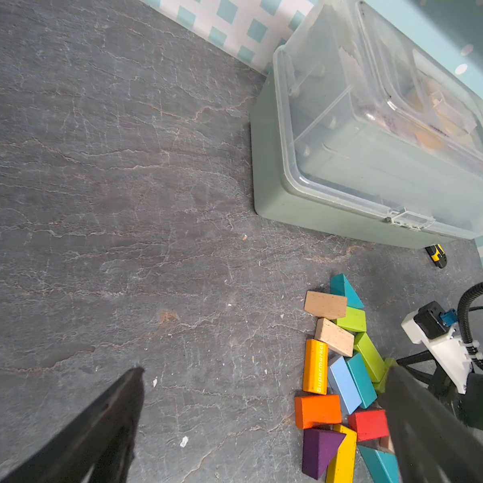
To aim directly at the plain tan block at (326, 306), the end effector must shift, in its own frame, down.
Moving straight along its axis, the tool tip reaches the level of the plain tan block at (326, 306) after 24 centimeters.
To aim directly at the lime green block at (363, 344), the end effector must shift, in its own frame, down.
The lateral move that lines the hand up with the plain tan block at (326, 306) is 9 centimeters right.
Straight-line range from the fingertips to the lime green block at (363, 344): 35 centimeters.
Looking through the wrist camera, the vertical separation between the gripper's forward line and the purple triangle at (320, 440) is 24 centimeters down.
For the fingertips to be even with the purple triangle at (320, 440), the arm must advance 11 centimeters.
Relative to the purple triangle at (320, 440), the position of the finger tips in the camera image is higher.
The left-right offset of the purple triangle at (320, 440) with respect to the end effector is 6 centimeters right.
